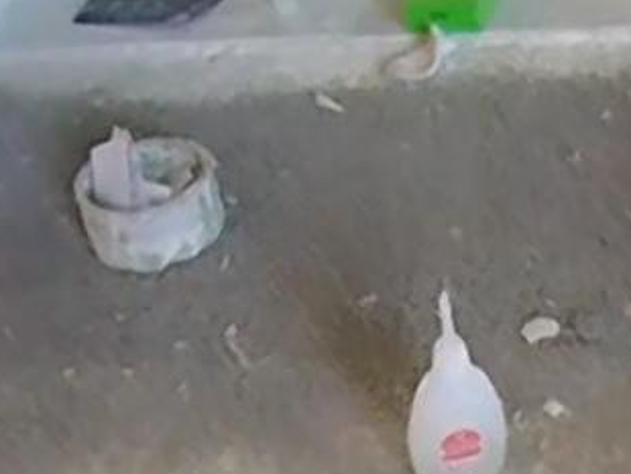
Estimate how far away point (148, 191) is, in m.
0.71
